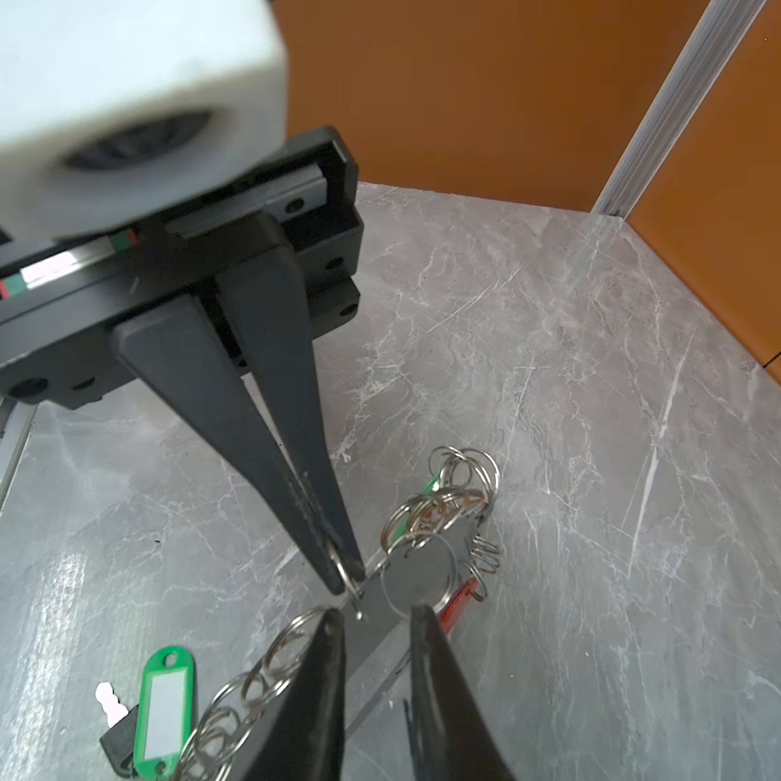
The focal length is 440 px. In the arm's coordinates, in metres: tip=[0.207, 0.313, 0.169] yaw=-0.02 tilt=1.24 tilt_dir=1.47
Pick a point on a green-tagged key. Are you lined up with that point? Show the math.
Green-tagged key: pixel (164, 720)
Where the gripper would land if lowered straight down: (297, 734)
Offset right in the image ~ -0.060 m
Offset up in the image ~ 0.004 m
Image right, in the arm's axes = (cos(yaw), sin(yaw)) = (cos(-0.02), sin(-0.02)) = (1.000, -0.020)
Image up, in the arm's axes = (-sin(yaw), cos(yaw)) = (0.020, 1.000)
Move = offset right * image right + offset up * image up = -0.060 * (1.000, -0.020) + 0.004 * (0.020, 1.000) = (-0.060, 0.005) m
Target = tip + move = (0.207, 0.313) + (-0.060, 0.005) = (0.147, 0.318) m
Length of the move = sqrt((-0.060)**2 + 0.005**2) = 0.060 m
Lined up (within 0.02 m)? 0.060 >= 0.02, so no
